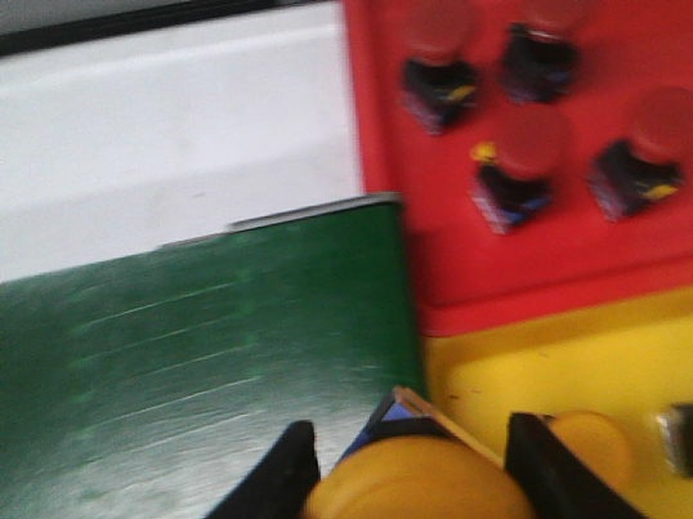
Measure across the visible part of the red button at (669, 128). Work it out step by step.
Real size: about 3.5 cm
Endpoints: (664, 162), (675, 88)
Size in pixels = sqrt((675 - 664)^2 + (162 - 88)^2) = 75 px
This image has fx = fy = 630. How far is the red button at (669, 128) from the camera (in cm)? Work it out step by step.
Distance = focal length * real size / size in pixels = 630 * 3.5 / 75 = 29.4 cm
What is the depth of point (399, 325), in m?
0.279
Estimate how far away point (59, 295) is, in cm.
28.6
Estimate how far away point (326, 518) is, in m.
0.086
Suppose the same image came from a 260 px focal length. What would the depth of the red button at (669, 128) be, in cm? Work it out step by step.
Distance = focal length * real size / size in pixels = 260 * 3.5 / 75 = 12.1 cm
